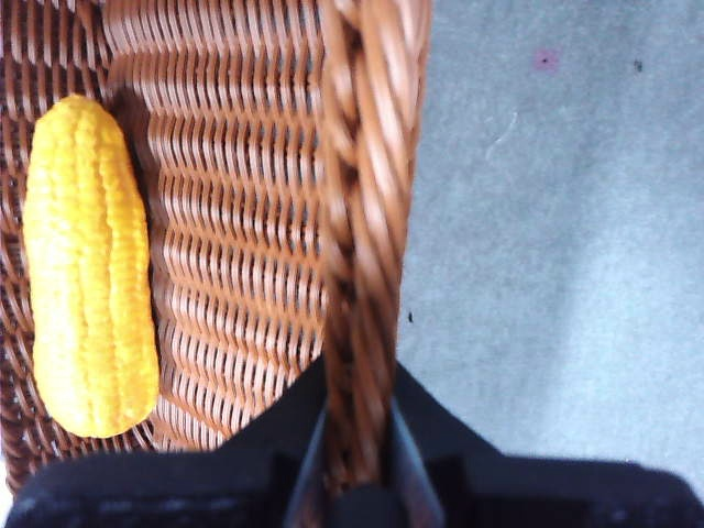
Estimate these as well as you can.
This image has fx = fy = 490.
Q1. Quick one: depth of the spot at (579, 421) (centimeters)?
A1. Approx. 24.3 cm

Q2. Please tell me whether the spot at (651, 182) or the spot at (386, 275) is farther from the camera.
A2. The spot at (651, 182)

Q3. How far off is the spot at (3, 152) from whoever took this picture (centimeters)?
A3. Approx. 20.2 cm

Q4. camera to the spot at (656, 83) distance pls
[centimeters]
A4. Approx. 21.3 cm

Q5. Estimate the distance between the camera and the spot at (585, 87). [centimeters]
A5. Approx. 22.2 cm

